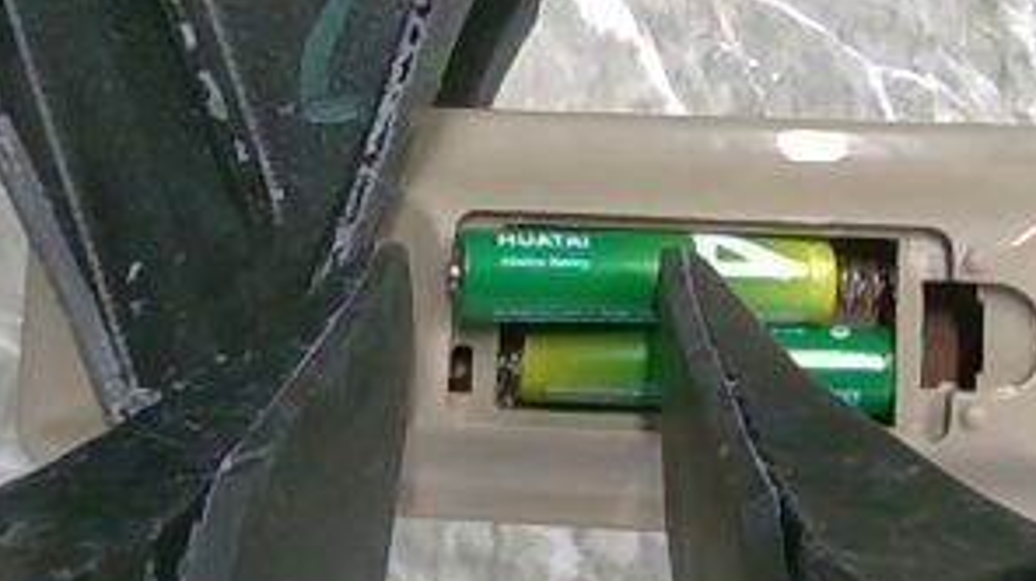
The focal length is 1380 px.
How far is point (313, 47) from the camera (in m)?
0.152
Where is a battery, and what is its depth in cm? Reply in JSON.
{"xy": [530, 274], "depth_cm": 15.4}
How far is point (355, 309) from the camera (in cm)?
12.5
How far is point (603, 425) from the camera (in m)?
0.158
